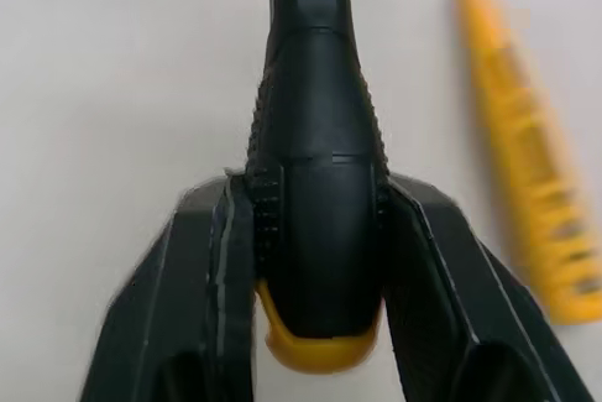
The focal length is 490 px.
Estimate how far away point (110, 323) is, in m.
0.060
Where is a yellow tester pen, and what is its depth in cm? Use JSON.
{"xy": [553, 233], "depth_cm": 12.8}
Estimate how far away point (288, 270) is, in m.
0.081
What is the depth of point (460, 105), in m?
0.147
